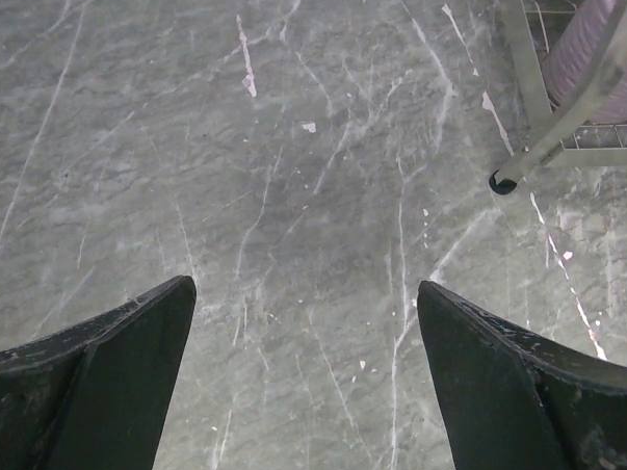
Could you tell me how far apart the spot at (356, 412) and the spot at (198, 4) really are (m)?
0.44 m

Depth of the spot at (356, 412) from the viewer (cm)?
32 cm

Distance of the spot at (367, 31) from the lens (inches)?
17 in

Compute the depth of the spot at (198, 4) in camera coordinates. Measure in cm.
44 cm

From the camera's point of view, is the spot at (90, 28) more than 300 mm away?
yes

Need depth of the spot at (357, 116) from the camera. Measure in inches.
16 in

